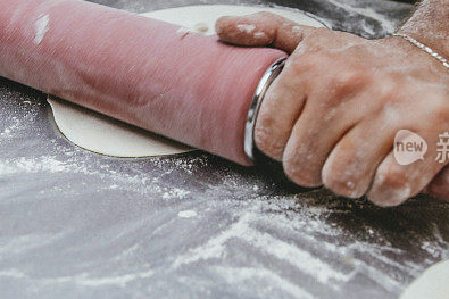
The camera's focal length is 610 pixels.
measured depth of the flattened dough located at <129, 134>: 44.8 centimeters.
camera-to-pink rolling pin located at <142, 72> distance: 40.9 centimeters.
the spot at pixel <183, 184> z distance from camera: 40.2 centimeters.
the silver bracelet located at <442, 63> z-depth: 37.0 centimeters.
